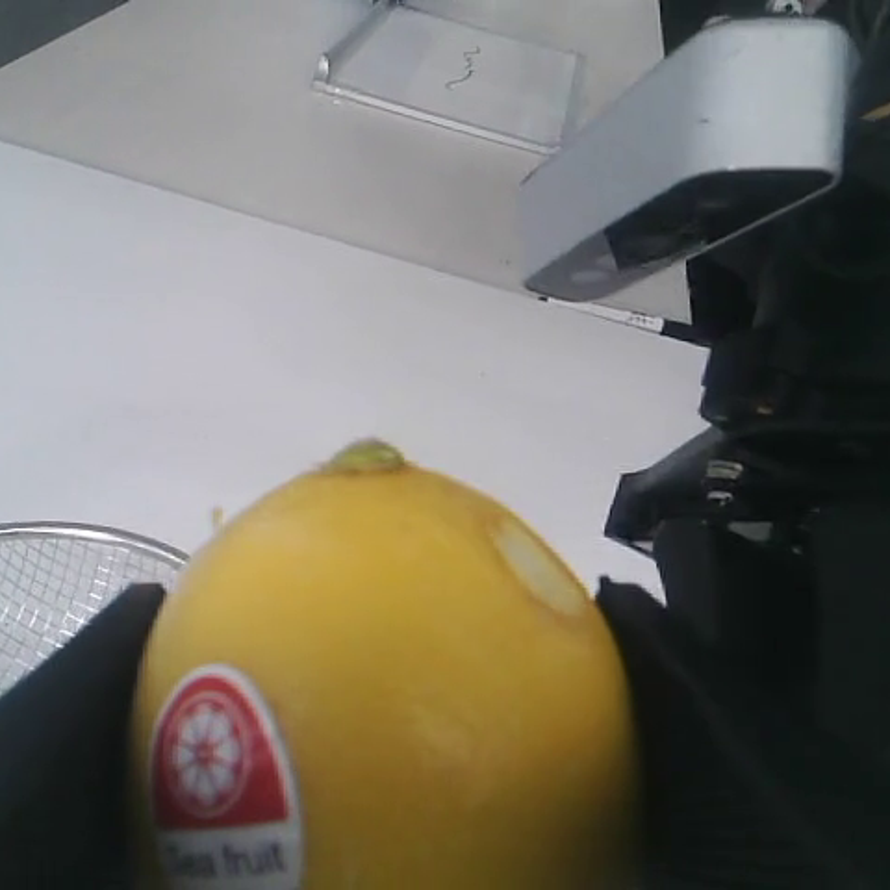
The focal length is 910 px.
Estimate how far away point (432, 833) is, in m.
0.086
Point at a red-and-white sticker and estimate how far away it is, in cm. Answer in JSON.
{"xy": [223, 783], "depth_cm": 8.5}
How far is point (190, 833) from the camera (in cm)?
8.5
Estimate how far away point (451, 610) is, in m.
0.092
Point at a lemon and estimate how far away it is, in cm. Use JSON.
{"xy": [414, 672], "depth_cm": 8.9}
